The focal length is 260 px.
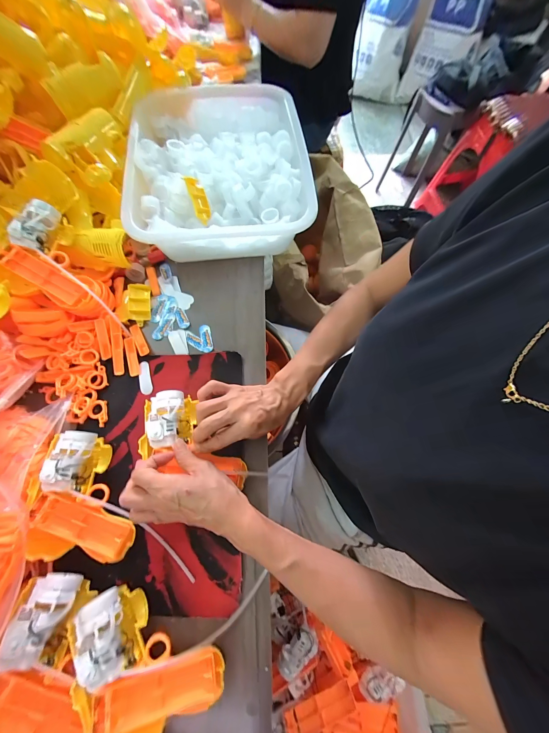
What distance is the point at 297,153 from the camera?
0.460 metres

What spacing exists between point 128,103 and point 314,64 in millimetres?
543

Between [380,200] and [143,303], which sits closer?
[143,303]

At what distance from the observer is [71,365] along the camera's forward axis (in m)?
0.373

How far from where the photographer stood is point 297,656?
400mm

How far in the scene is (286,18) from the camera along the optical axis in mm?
617

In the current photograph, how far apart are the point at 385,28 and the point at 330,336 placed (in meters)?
2.210

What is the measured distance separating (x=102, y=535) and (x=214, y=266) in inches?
16.58

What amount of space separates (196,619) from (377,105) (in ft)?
8.268

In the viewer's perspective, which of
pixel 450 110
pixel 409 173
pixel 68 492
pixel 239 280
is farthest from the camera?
pixel 409 173

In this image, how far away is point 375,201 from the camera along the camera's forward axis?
150.0 centimetres

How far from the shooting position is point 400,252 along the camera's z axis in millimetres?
332

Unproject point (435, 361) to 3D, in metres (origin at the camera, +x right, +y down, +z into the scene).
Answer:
(0.122, -0.004, 0.193)

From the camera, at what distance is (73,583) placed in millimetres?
274

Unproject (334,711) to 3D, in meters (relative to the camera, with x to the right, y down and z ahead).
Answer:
(0.090, 0.516, 0.383)

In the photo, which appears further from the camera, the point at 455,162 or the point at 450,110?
the point at 455,162

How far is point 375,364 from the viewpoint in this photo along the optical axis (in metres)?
0.243

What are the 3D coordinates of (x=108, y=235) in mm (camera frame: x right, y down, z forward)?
(-261, -206, 405)

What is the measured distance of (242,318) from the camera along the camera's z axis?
477 mm

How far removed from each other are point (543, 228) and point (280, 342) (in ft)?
1.506

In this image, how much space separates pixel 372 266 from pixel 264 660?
68.3cm

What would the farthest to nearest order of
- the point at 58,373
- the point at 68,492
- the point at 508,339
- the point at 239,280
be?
the point at 239,280, the point at 58,373, the point at 68,492, the point at 508,339

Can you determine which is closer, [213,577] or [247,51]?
[213,577]
